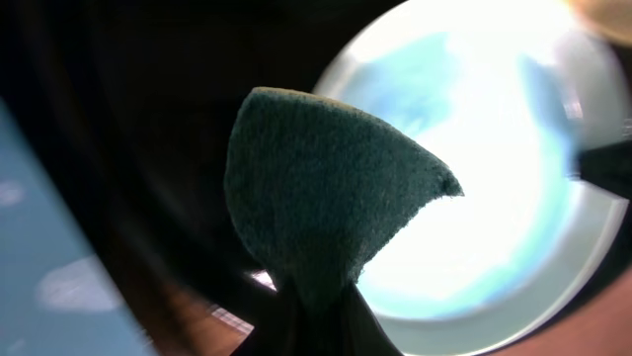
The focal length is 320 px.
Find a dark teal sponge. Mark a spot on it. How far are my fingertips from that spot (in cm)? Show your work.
Where the fingertips would meet: pixel (315, 292), depth ≈ 9.5 cm
Dark teal sponge: pixel (332, 179), depth ≈ 8.6 cm
Ahead = object depth − fingertip depth = 8.6 − 9.5 = -0.9 cm
Right of the fingertips ≈ 0.5 cm
Down from the fingertips ≈ -3.4 cm
Total distance = √(ahead² + right² + down²) = √((-0.9)² + 0.5² + (-3.4)²) = 3.6 cm
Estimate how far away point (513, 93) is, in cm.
17.4
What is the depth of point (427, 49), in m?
0.160
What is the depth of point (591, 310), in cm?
22.0
